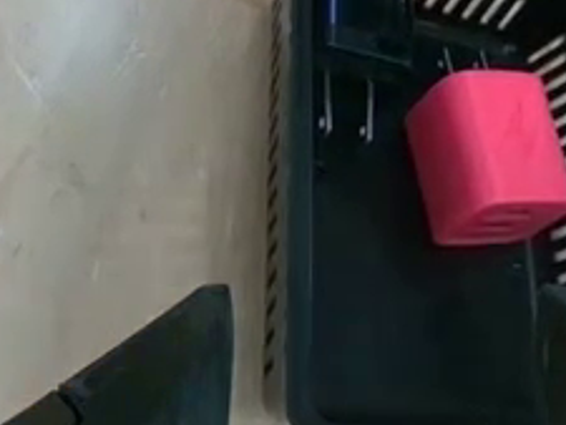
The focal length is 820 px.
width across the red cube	3.9 cm
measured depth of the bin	20.7 cm
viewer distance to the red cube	21.1 cm
